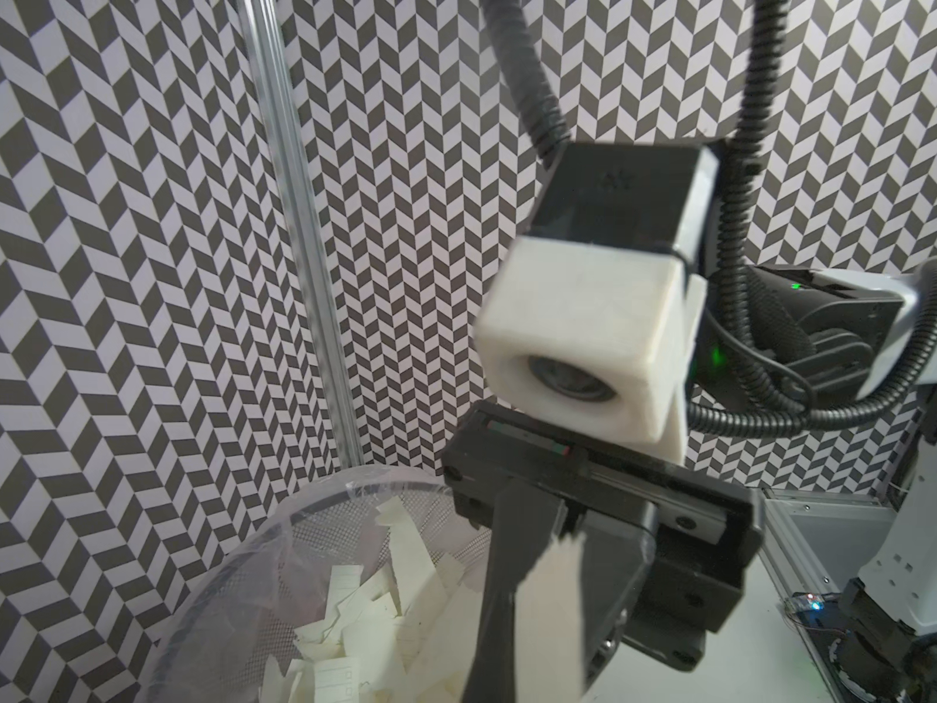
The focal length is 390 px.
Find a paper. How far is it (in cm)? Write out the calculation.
Pixel: (336, 675)
Opposite edges: (314, 680), (358, 680)
Size in pixels = 358 - 314 = 44 px
Real size ≈ 3.2 cm
Distance = focal length · real size / size in pixels = 390 · 3.2 / 44 = 28.4 cm
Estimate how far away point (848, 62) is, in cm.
44.9
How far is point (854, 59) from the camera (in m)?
0.45
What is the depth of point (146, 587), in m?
0.37
